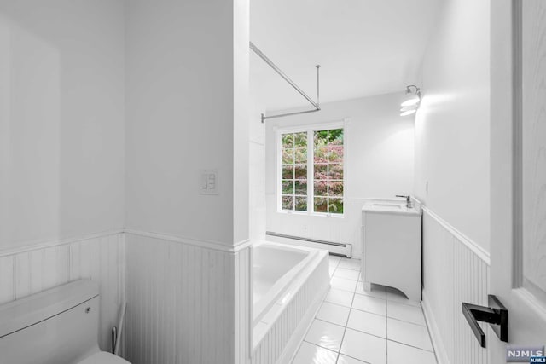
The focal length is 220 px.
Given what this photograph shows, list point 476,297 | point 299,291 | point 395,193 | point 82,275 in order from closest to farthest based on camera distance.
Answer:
point 476,297, point 82,275, point 299,291, point 395,193

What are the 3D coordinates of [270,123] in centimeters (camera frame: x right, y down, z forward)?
(-6, -118, 437)

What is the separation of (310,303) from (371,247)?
99 centimetres

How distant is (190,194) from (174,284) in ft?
1.71

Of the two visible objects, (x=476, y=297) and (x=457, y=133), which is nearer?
(x=476, y=297)

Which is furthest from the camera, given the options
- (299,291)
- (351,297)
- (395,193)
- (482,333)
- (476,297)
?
(395,193)

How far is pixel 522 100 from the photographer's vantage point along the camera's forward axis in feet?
1.47

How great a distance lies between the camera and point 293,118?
13.5 feet

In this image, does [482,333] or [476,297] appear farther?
[476,297]

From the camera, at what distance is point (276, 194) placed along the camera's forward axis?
14.2 ft

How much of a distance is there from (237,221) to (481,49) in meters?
1.36

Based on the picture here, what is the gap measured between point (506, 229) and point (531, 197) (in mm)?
114

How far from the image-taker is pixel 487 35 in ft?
3.02

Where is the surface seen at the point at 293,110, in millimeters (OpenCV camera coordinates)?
(399, -1367, 4156)

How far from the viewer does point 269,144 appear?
4.37 metres

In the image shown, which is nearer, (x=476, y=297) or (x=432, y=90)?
(x=476, y=297)

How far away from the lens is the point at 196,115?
115cm

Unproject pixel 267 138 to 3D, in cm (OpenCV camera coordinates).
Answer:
(-11, -87, 437)

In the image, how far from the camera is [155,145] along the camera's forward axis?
1.29 m

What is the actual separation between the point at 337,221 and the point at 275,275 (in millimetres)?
1626

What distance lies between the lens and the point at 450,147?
4.68ft

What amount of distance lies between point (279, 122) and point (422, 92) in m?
2.38

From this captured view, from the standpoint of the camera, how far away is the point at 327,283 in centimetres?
255
